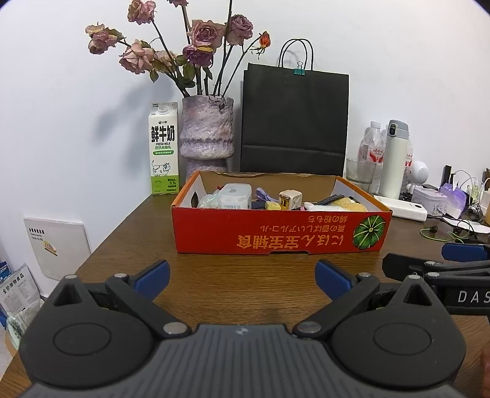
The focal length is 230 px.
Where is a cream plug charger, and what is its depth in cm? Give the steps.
Location: (290, 199)
Endpoints: (278, 199), (302, 199)
Span in pixels = 302 - 278 = 24 px
Physical span ≈ 5.1 cm
Distance from the camera = focal length * physical span / span in pixels = 230 * 5.1 / 24 = 48.9 cm
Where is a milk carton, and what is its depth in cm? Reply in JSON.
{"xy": [163, 148], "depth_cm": 53.0}
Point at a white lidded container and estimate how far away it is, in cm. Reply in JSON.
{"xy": [235, 196], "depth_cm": 31.4}
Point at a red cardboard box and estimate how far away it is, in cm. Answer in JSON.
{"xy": [275, 236], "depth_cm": 30.7}
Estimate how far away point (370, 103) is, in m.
0.580
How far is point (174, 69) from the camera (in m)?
0.443
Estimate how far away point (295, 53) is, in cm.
53.6
